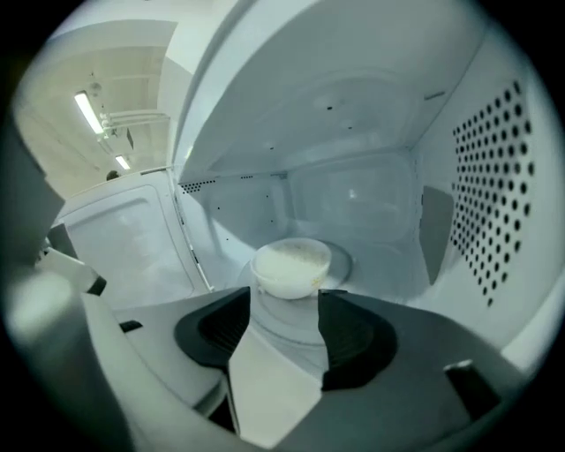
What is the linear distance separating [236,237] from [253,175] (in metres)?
0.13

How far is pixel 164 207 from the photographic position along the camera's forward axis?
160mm

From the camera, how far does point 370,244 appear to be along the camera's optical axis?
9.09 inches

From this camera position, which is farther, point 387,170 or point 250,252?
point 250,252

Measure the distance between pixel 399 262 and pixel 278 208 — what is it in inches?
10.92

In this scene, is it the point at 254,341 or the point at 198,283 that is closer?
the point at 254,341

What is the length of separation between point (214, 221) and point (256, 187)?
0.12 meters

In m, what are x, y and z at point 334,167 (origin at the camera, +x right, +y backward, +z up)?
(0.103, -0.254, 0.117)

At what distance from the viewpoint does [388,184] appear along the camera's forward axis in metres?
0.19

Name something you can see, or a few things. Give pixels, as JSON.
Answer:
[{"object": "glass turntable", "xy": [345, 264]}, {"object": "white bowl", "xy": [290, 268]}]

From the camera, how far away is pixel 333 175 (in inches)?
10.28

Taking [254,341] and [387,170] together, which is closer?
[254,341]

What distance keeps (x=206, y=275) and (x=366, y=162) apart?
0.35 m

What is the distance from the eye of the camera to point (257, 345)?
5.32 inches

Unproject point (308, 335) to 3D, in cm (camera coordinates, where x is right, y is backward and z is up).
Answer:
(2.3, -10.3, -10.4)

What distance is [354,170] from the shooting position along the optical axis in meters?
0.23

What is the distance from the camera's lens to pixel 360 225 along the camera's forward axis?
0.25 metres

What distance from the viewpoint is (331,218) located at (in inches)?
11.48
